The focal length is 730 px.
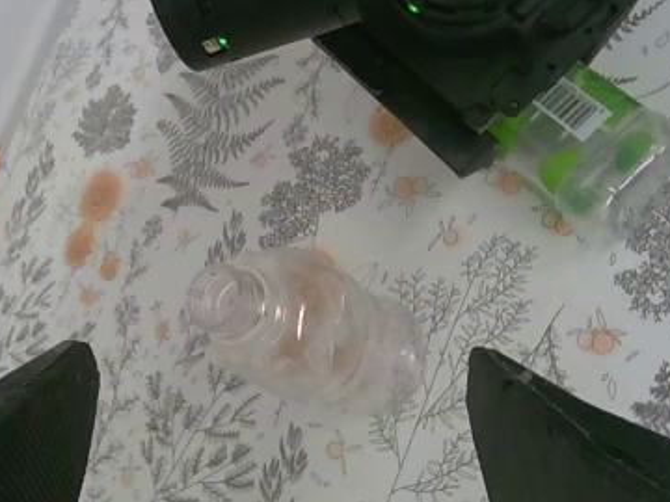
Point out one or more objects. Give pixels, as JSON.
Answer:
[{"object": "clear bottle", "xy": [308, 333]}]

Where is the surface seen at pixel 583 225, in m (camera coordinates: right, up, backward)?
(0.114, 0.011, -0.349)

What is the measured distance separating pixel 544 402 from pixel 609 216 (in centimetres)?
24.7

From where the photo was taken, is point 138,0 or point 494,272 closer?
point 494,272

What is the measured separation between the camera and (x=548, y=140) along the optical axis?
33.2 cm

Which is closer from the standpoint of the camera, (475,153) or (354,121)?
(475,153)

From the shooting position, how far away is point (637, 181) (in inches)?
12.87

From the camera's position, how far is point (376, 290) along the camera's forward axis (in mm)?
415

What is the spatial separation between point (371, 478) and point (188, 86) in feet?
0.981

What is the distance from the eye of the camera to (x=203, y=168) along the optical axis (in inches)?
19.42

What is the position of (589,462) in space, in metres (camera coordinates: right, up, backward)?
(0.032, -0.027, -0.095)

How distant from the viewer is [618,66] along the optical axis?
386 millimetres

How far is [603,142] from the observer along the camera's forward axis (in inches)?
12.66

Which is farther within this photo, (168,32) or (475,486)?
(475,486)

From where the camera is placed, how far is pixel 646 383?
1.128 feet

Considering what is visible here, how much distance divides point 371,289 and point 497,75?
154 millimetres

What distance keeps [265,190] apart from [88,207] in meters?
0.156

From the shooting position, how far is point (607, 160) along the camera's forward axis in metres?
0.321
